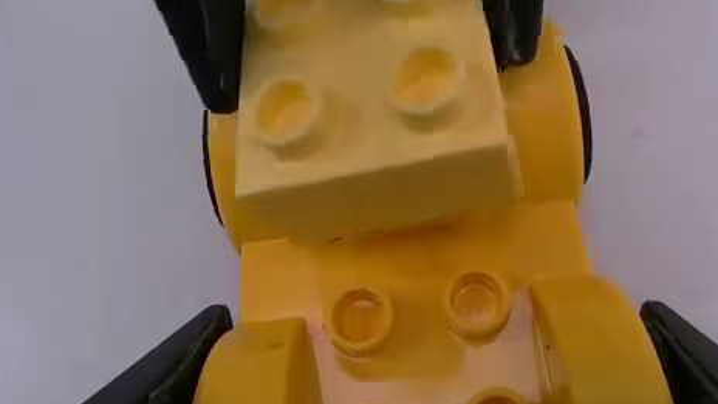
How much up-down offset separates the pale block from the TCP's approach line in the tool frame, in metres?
up 0.045
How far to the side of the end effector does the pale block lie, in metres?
left 0.008
